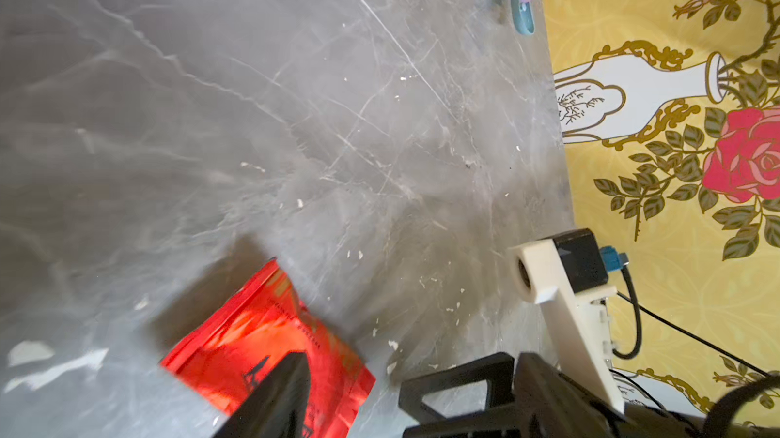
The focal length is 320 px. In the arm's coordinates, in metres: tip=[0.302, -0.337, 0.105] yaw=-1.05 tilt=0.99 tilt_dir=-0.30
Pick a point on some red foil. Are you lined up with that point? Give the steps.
Red foil: pixel (261, 342)
Where the gripper would land if lowered vertically: (270, 320)
Error right in the image ≈ -0.004 m
Error up in the image ≈ -0.008 m
Image right, in the arm's axes = (cos(yaw), sin(yaw)) = (cos(-1.05), sin(-1.05)) = (0.498, -0.867)
Image up, in the arm's axes = (-sin(yaw), cos(yaw)) = (0.867, 0.498)
Move = error right × image right + error up × image up = -0.004 × (0.498, -0.867) + (-0.008) × (0.867, 0.498) = (-0.009, -0.001) m
Goal = tip + move = (0.302, -0.337) + (-0.009, -0.001) = (0.293, -0.338) m
Distance to move = √((-0.009)² + (-0.001)²) = 0.009 m
Lined up (within 0.02 m)? 0.009 < 0.02, so yes
